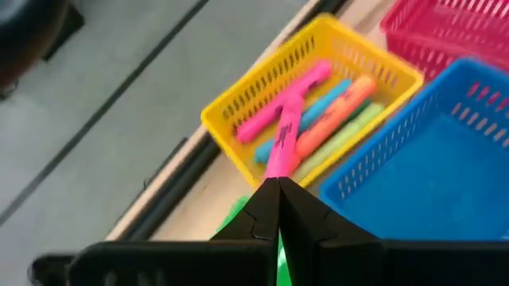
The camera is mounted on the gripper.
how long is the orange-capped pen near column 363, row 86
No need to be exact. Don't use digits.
nine centimetres
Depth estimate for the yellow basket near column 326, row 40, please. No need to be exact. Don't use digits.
twenty-five centimetres
